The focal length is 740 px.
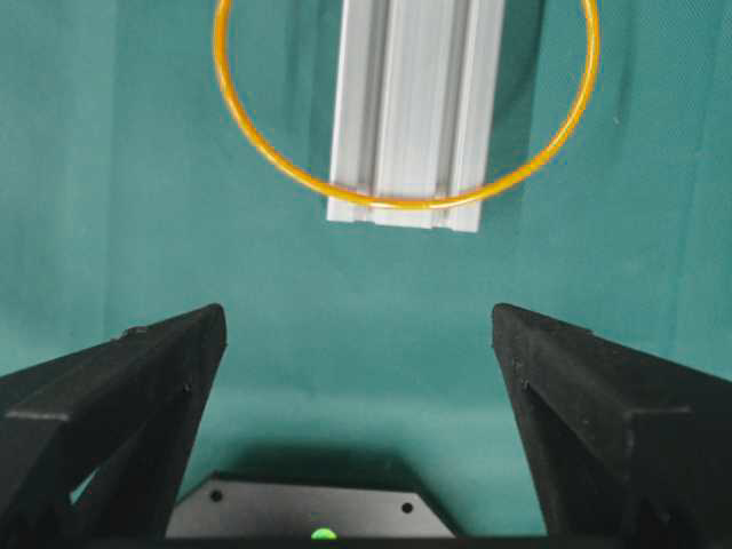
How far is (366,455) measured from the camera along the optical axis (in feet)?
1.129

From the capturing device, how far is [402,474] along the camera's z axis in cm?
34.6

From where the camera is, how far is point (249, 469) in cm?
34.2

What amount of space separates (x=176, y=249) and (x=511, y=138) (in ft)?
0.493

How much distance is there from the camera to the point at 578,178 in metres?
0.318

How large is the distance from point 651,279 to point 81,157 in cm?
25.0

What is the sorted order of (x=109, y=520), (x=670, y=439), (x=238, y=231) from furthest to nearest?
(x=238, y=231) > (x=109, y=520) > (x=670, y=439)

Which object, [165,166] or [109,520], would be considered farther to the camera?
[165,166]

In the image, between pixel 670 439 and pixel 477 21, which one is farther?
pixel 477 21

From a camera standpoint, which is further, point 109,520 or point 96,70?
point 96,70

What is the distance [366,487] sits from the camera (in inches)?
13.18

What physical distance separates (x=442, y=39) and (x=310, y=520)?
0.210 metres

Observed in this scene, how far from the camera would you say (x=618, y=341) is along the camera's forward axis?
1.097 ft

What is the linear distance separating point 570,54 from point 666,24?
0.041 metres

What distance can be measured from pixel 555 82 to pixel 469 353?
0.402 feet

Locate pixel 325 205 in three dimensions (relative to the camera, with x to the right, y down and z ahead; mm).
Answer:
(-15, -34, 317)

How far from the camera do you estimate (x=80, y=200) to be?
31.1 centimetres

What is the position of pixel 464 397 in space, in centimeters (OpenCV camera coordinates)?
(4.8, 5.1, 34.0)

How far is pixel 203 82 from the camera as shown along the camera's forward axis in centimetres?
30.3

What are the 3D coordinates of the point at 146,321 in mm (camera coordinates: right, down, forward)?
(-93, 16, 324)

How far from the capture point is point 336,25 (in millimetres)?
301

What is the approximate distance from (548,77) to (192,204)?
0.158 metres

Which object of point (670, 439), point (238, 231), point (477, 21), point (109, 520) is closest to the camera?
point (670, 439)
